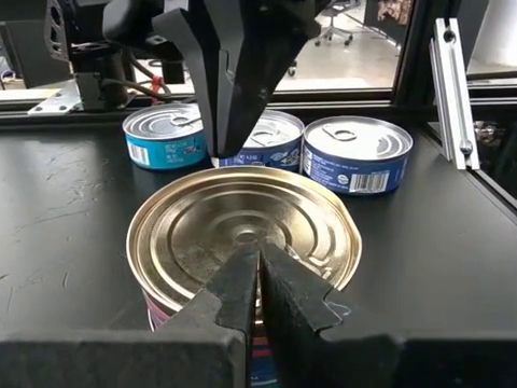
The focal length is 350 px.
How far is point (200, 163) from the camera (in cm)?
32.8
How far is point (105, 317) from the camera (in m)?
0.191
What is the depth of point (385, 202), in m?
0.268
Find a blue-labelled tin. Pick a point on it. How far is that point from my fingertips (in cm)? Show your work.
Where the fingertips would meet: at (258, 258), depth ~ 11.0 cm
Blue-labelled tin: at (358, 147), depth ~ 27.6 cm
Forward = object depth - fingertip depth = 27.6 - 11.0 = 16.6 cm
Right of the fingertips ~ 9.5 cm
Down from the fingertips ~ -5.9 cm
Distance = sqrt(forward**2 + right**2 + down**2) = sqrt(16.6**2 + 9.5**2 + (-5.9)**2) = 20.0 cm
